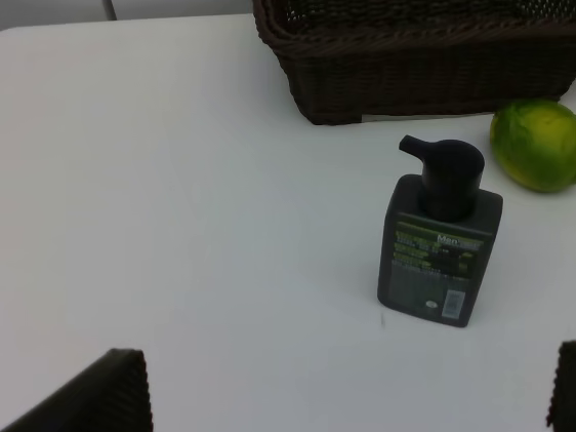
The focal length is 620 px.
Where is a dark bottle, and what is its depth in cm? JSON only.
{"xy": [443, 220], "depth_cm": 34.6}
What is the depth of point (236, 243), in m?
0.46
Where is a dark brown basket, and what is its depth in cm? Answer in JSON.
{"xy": [383, 39], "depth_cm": 45.7}
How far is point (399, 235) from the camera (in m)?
0.36
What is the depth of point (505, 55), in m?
0.49
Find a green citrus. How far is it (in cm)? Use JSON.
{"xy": [543, 145], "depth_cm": 46.0}
